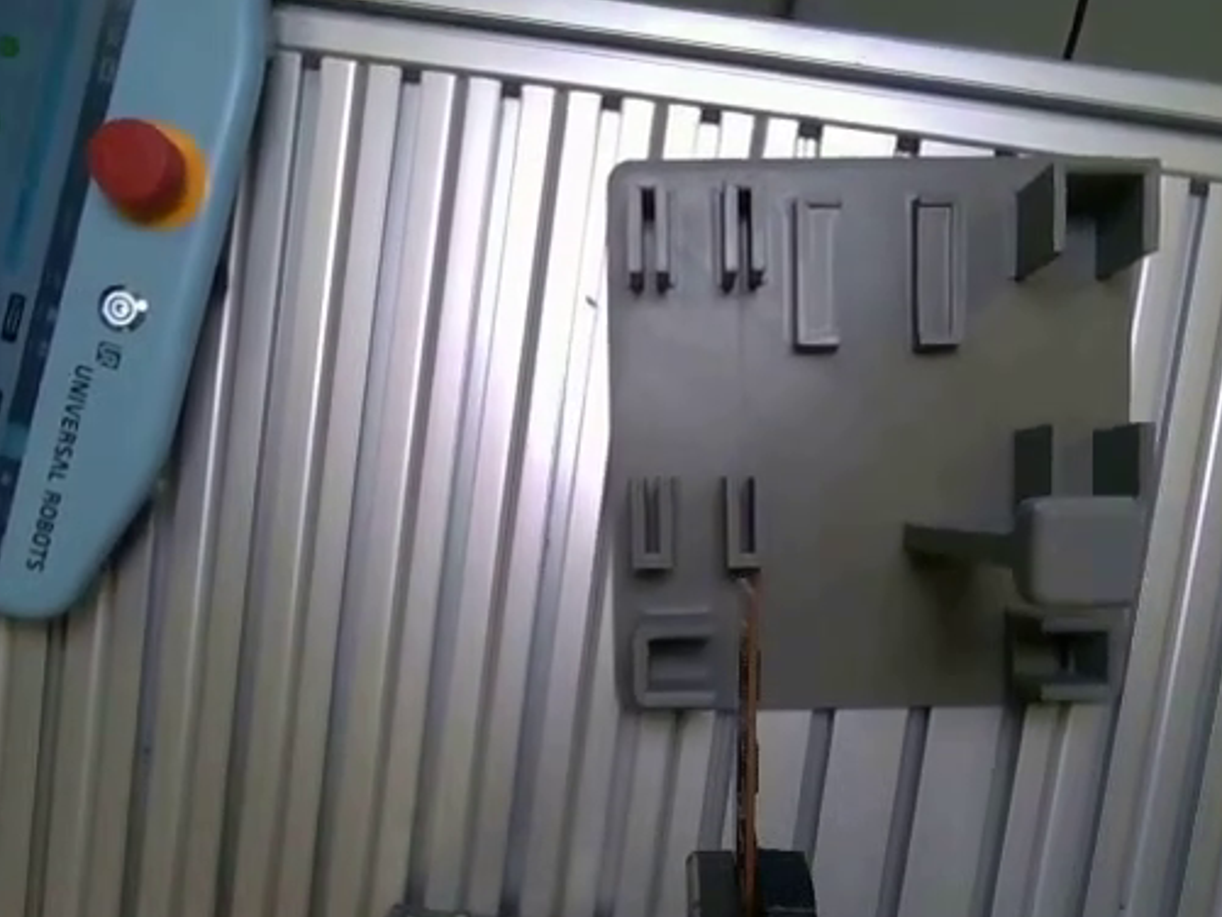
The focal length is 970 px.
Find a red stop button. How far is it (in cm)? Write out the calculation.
Position in the image: (135, 157)
Opposite edges: (137, 120), (137, 220)
Size in pixels = 220 − 120 = 100 px
True size ≈ 3.3 cm
Distance = focal length × true size ÷ size in pixels = 970 × 3.3 ÷ 100 = 32.0 cm
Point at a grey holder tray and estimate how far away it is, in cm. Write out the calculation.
Position in the image: (840, 335)
Opposite edges: (881, 162), (881, 706)
Size in pixels = 706 − 162 = 544 px
True size ≈ 21.5 cm
Distance = focal length × true size ÷ size in pixels = 970 × 21.5 ÷ 544 = 38.3 cm
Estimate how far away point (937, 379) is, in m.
0.38
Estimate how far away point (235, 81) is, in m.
0.35
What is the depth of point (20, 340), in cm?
35.7
